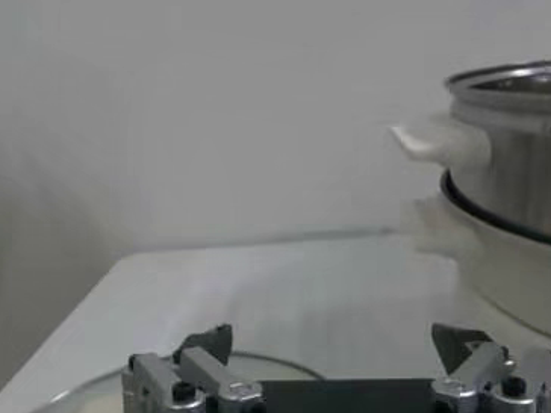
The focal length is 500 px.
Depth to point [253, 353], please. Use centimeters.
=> 42.9 cm
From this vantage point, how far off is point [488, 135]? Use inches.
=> 10.4 in
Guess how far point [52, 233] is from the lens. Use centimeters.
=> 72.1 cm
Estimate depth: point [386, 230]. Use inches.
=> 26.4 in
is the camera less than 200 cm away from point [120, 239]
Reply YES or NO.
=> YES
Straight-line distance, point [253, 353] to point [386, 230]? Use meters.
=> 0.309 m
